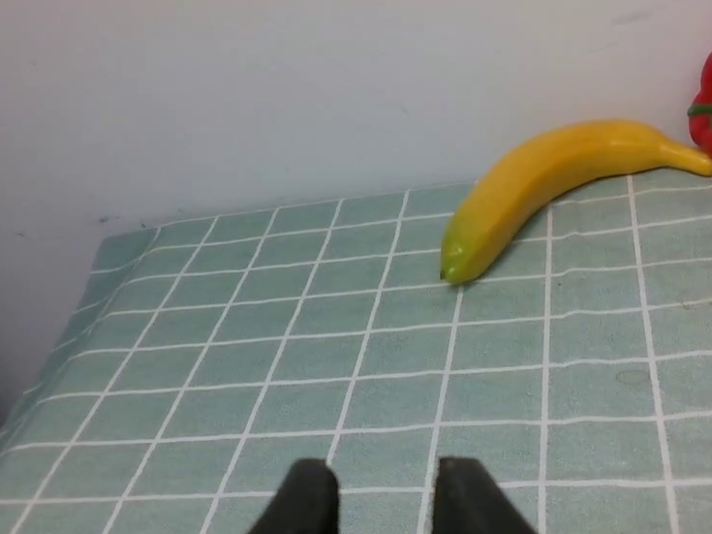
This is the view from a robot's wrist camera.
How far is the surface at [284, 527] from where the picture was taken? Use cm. Approximately 9.3 cm
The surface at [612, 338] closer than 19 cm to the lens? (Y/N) N
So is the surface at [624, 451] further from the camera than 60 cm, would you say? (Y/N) N
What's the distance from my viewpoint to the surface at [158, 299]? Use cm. Approximately 55.5 cm
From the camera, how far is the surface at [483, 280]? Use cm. Approximately 48.8 cm
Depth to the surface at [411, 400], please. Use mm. Approximately 410 mm
